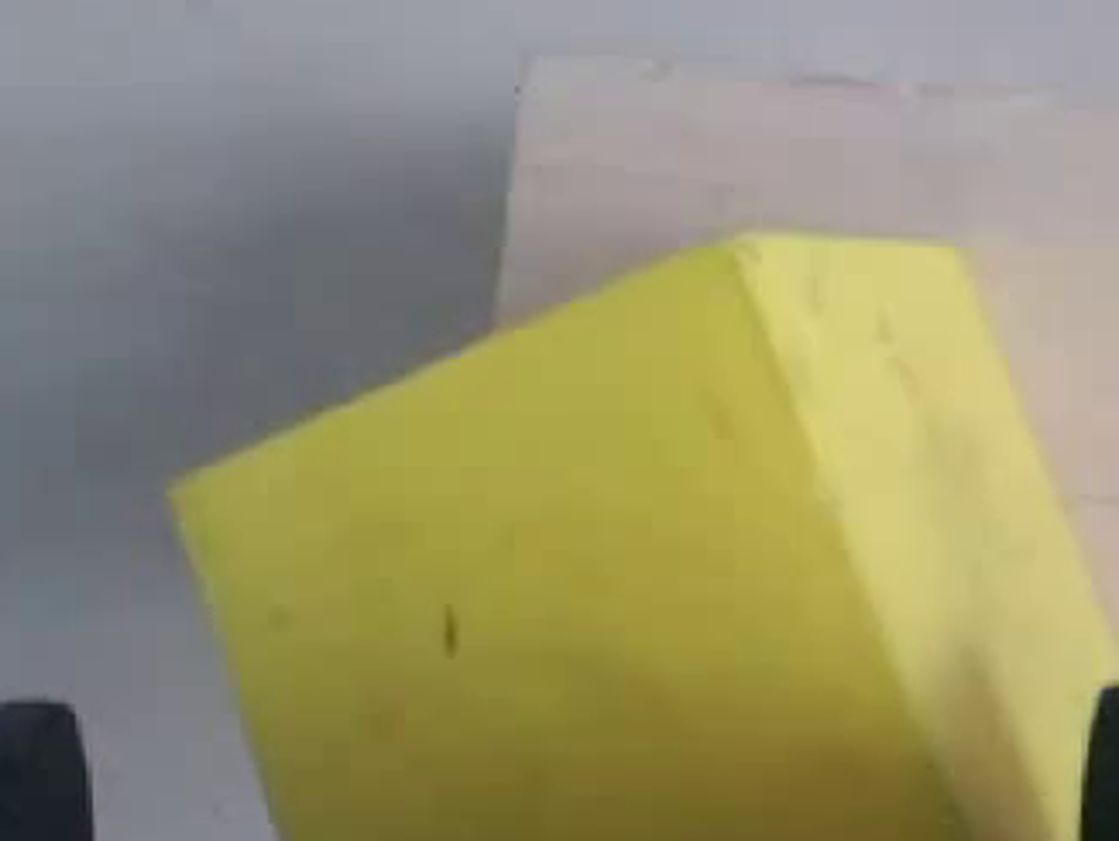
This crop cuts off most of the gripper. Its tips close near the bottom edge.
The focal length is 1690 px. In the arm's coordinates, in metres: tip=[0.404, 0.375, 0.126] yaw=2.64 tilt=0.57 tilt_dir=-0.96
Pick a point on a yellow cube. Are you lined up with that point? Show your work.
Yellow cube: at (674, 653)
Where the gripper would land: (637, 784)
Offset right in the picture ≈ 0.002 m
Offset up in the picture ≈ 0.010 m
Picture right, in the arm's axes = (cos(yaw), sin(yaw)) = (cos(2.64), sin(2.64)) = (-0.877, 0.481)
Picture up, in the arm's axes = (-sin(yaw), cos(yaw)) = (-0.481, -0.877)
Move = offset right * picture right + offset up * picture up = 0.002 * (-0.877, 0.481) + 0.010 * (-0.481, -0.877) = (-0.007, -0.008) m
New position = tip + move = (0.404, 0.375) + (-0.007, -0.008) = (0.397, 0.367) m
Length of the move = sqrt((-0.007)^2 + (-0.008)^2) = 0.011 m
Lined up (within 0.02 m)? 0.011 < 0.02, so yes
